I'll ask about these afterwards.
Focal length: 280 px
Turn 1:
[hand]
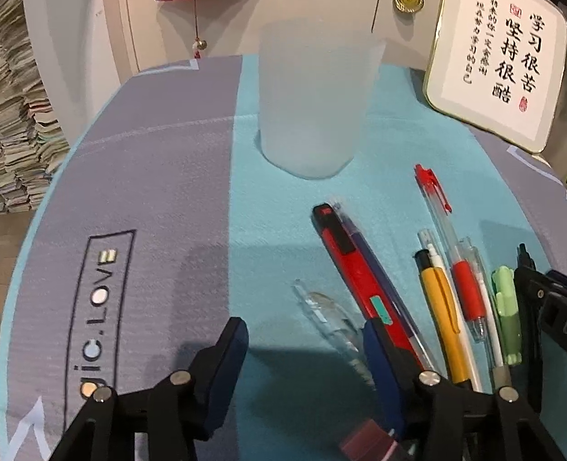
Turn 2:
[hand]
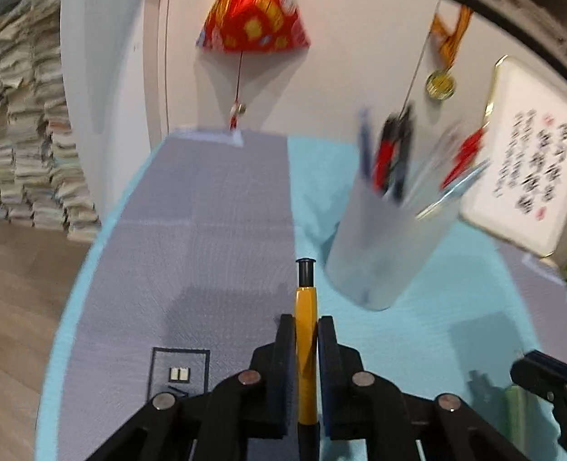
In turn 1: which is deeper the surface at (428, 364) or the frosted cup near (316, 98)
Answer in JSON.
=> {"estimate": "frosted cup near (316, 98)"}
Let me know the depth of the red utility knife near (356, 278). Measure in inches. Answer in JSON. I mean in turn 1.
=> {"estimate_in": 5.5}
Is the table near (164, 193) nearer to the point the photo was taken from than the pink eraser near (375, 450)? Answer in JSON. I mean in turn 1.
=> {"estimate": false}
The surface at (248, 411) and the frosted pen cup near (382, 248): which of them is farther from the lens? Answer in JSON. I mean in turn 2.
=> {"estimate": "frosted pen cup near (382, 248)"}
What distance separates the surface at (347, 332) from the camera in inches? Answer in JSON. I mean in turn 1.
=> {"estimate_in": 5.1}
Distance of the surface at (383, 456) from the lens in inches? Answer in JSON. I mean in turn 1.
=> {"estimate_in": 3.3}
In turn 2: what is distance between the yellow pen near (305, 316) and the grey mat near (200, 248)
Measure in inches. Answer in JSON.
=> {"estimate_in": 5.3}
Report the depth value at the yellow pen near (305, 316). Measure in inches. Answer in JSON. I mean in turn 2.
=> {"estimate_in": 4.6}
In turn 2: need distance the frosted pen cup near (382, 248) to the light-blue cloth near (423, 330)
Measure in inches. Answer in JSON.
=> {"estimate_in": 3.5}
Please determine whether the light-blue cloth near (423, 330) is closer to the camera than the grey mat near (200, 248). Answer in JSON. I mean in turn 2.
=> {"estimate": true}
